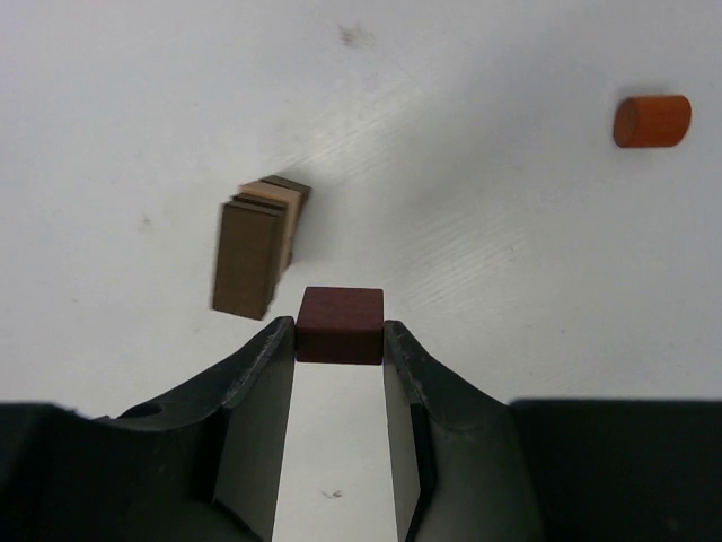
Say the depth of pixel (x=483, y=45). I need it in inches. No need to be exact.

About 10 in.

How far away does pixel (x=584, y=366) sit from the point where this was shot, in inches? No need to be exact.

About 13 in.

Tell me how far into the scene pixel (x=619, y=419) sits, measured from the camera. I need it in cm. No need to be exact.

About 3 cm.

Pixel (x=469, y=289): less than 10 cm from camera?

Nope.

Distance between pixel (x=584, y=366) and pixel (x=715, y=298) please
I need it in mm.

About 96 mm.

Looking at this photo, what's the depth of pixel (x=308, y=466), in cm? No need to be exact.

About 38 cm.

